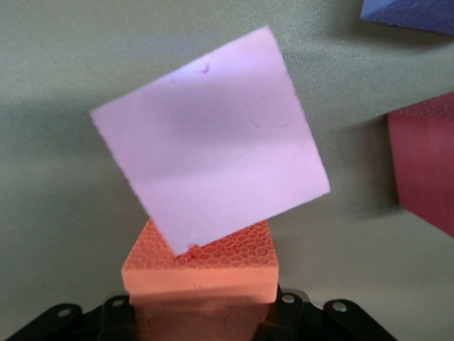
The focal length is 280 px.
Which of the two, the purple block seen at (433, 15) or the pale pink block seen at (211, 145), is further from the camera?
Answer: purple block
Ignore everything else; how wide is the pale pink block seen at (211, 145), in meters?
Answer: 0.062
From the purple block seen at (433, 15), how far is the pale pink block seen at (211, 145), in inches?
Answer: 4.4
